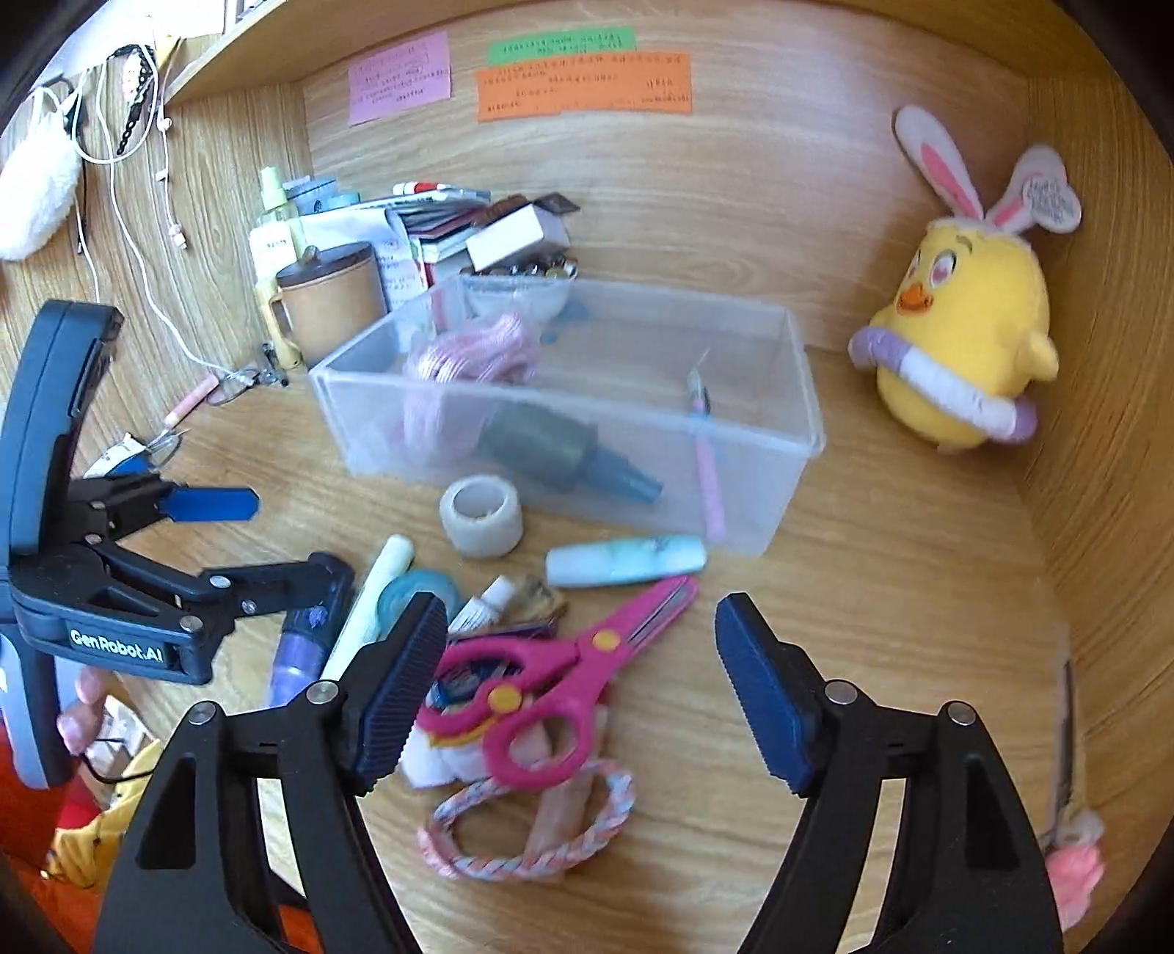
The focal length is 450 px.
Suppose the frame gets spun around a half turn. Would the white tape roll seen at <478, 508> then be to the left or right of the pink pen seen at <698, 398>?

right

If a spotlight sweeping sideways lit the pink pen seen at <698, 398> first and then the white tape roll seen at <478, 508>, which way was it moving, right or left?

left

